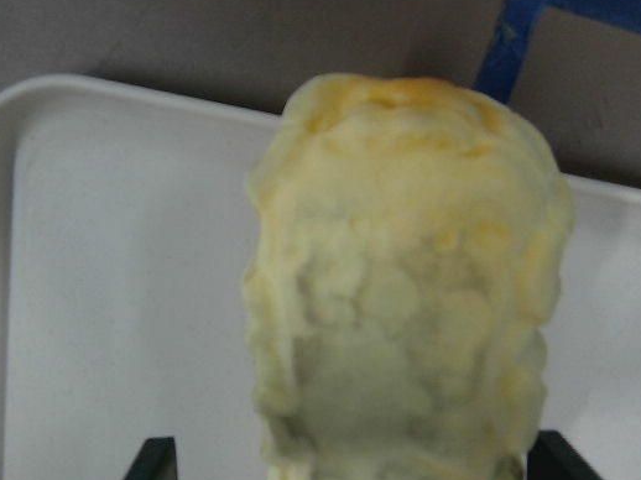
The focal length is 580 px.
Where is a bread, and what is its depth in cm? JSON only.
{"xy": [415, 207], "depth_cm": 10.8}
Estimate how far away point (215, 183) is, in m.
0.160
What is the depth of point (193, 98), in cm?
15.5
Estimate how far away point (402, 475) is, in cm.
13.0
